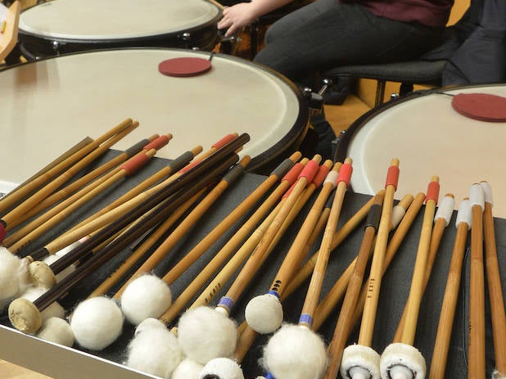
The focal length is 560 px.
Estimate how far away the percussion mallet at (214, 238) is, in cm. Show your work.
Edge pixels: (300, 156), (162, 299)
Actual size: about 20.5 cm
Apparent size = sqrt((300 - 162)^2 + (299 - 156)^2) = 199 px
Distance from the camera = focal length * actual size / apparent size = 560 * 20.5 / 199 = 57.7 cm
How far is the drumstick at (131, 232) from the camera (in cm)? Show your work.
Edge pixels: (12, 325), (239, 135)
Actual size: about 30.8 cm
Apparent size = sqrt((239 - 12)^2 + (325 - 135)^2) = 296 px
Distance from the camera = focal length * actual size / apparent size = 560 * 30.8 / 296 = 58.3 cm
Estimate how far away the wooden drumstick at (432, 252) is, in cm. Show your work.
Edge pixels: (449, 194), (400, 340)
Actual size: about 17.1 cm
Apparent size = sqrt((449 - 400)^2 + (340 - 194)^2) = 154 px
Distance from the camera = focal length * actual size / apparent size = 560 * 17.1 / 154 = 62.2 cm
